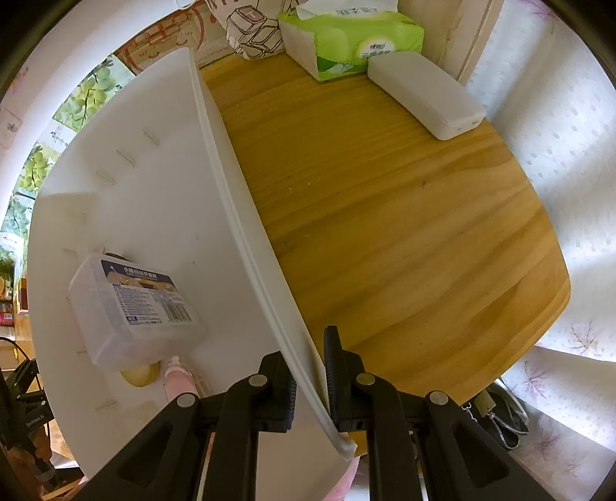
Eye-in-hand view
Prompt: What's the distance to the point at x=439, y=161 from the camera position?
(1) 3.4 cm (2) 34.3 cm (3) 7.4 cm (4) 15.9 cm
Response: (4) 15.9 cm

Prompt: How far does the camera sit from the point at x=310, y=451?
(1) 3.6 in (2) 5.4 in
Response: (2) 5.4 in

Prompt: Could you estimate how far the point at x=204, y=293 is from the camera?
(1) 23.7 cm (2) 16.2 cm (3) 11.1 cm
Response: (2) 16.2 cm

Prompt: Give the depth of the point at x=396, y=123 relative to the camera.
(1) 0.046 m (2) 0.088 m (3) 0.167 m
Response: (3) 0.167 m

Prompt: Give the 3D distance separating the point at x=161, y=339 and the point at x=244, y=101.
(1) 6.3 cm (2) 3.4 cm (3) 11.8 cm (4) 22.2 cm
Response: (4) 22.2 cm

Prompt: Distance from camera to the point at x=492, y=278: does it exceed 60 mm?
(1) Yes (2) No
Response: (1) Yes

